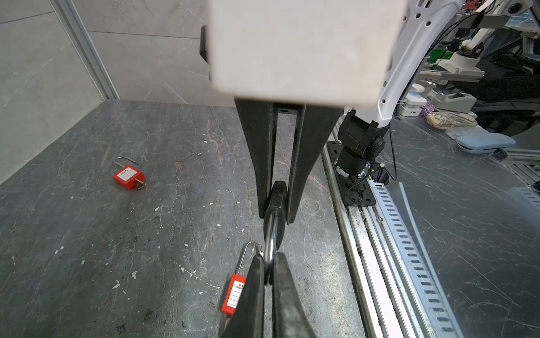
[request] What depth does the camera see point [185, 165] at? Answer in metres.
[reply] Somewhere near 0.465m.
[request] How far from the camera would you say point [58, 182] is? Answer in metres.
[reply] Its depth is about 0.408m.
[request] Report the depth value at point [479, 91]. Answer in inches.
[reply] Roughly 40.9in from the viewpoint.
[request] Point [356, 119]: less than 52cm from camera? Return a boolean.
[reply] true
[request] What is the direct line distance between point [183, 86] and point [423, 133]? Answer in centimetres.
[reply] Just about 82.9cm.
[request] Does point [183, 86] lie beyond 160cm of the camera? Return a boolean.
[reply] false
